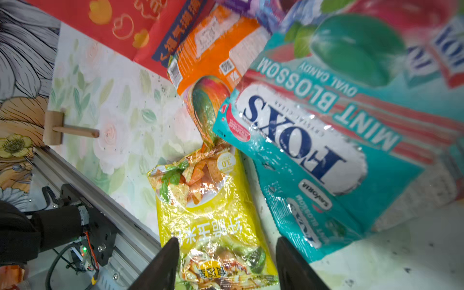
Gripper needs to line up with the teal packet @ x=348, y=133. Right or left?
right
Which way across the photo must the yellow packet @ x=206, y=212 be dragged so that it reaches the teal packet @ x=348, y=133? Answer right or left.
right
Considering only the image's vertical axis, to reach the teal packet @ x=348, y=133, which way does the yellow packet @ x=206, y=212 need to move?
up
